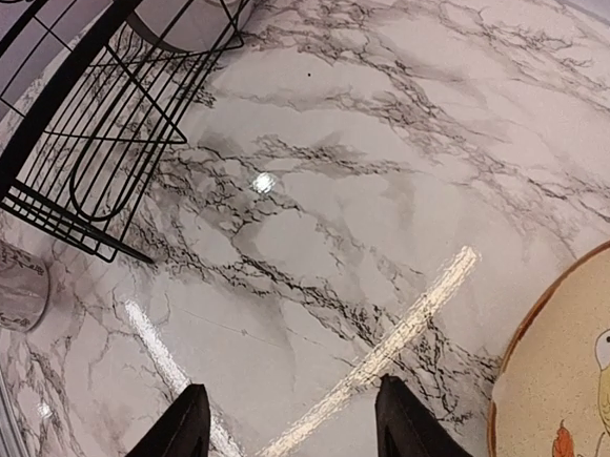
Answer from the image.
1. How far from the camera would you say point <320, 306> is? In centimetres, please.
Approximately 22.4 cm
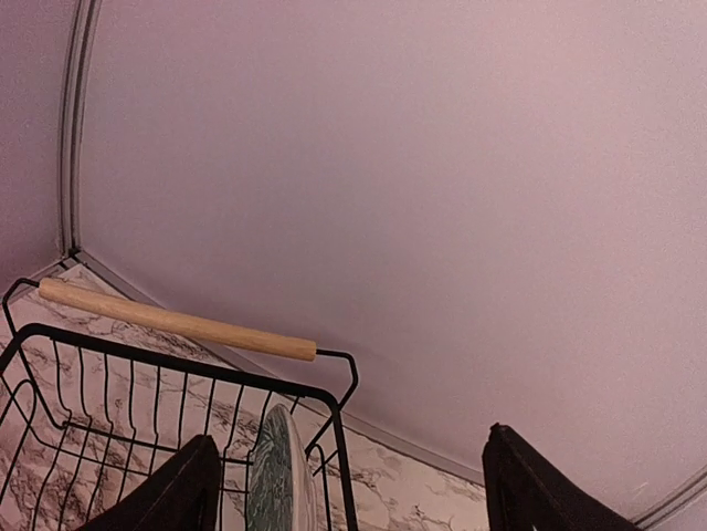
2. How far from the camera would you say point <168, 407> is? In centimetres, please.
Approximately 41.7 cm
